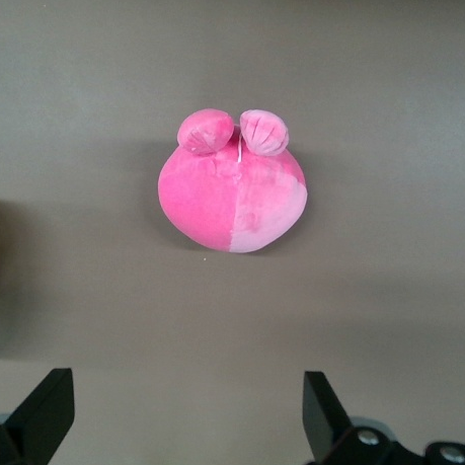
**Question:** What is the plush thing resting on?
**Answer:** It is resting on a plain greyish surface.

**Question:** What's the range from the camera to the toy at x=234, y=190 (mm)? Tell me briefly.
**Answer:** The toy at x=234, y=190 sits about 435 mm away.

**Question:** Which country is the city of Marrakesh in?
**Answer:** Marrakesh is in Morocco.

**Question:** Is it a move to the right to line the TCP up with the toy at x=234, y=190?
**Answer:** Yep

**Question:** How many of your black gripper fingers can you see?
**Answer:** I can see two black gripper fingers.

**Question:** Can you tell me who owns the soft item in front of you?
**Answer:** I can't tell from the photo.

